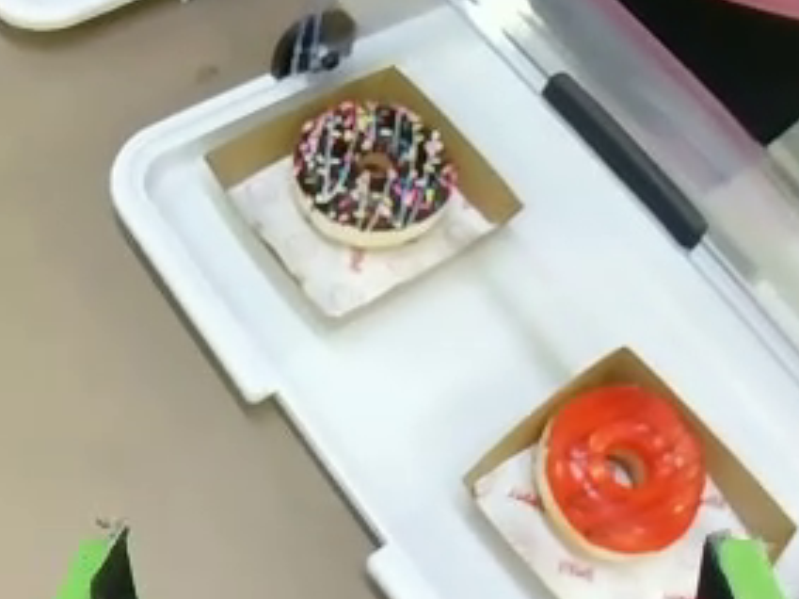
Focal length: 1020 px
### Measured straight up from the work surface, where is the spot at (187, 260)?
Measured up from the work surface, the spot at (187, 260) is at 2.9cm.

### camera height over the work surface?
The lens's height over the work surface is 50.6cm.

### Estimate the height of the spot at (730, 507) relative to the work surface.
The spot at (730, 507) is 1.9cm above the work surface.

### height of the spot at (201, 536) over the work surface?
The spot at (201, 536) is 0.0cm above the work surface.

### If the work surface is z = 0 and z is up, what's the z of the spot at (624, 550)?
Measured up from the work surface, the spot at (624, 550) is at 3.5cm.

